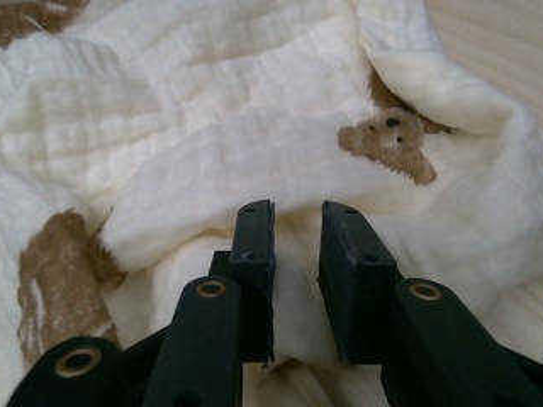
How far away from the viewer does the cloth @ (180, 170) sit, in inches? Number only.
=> 4.4
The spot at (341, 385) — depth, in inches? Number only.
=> 3.3
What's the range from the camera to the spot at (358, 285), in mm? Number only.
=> 71
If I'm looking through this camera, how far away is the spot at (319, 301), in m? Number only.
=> 0.090
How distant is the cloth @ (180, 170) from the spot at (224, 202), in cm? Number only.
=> 2.3
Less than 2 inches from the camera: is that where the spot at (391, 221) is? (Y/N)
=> N
